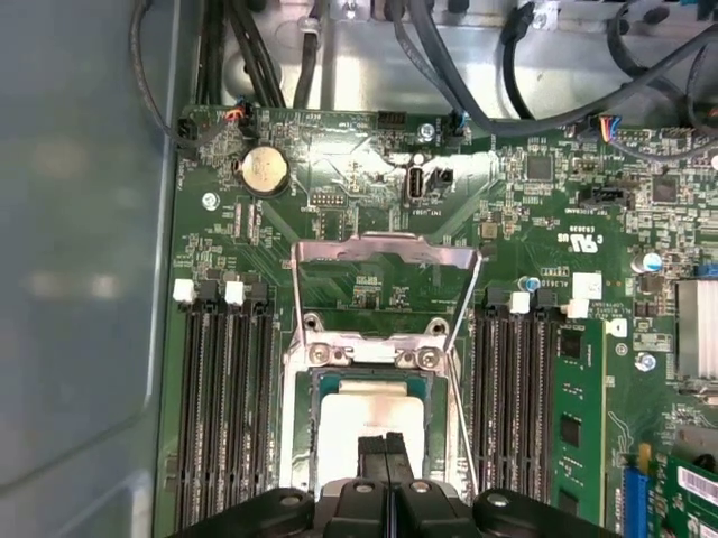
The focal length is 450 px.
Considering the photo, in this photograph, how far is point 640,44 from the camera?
0.724 ft

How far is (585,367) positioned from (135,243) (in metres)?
0.179

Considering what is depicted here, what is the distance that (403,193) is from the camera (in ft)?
0.650

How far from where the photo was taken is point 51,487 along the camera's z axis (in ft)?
0.409

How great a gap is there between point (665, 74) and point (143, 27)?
0.224m

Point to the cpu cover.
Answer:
(387, 250)

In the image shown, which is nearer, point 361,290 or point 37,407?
point 37,407

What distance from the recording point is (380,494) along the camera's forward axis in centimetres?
10.4

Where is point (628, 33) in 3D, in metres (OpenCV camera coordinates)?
(0.137, -0.121, 0.221)

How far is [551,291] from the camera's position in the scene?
0.178m

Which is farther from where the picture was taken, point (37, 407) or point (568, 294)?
point (568, 294)

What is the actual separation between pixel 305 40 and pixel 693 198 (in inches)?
7.73

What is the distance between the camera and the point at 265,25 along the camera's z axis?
0.221 metres

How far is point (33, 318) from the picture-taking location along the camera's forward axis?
114 mm

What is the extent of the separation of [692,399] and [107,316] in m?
0.241

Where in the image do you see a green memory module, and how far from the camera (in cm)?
[578, 416], 17.2 cm

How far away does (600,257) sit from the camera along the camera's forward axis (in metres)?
0.198

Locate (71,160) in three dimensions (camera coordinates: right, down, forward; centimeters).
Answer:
(-8.3, -3.3, 12.7)

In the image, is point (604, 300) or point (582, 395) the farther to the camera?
point (604, 300)
